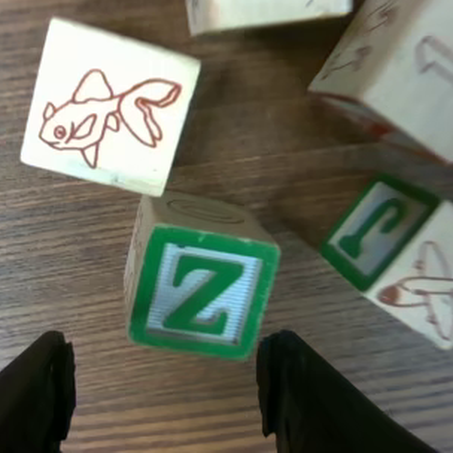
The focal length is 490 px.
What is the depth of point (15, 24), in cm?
11.9
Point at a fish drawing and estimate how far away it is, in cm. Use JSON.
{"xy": [99, 109], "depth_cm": 9.6}
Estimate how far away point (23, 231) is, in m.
0.133
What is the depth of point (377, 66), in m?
0.103
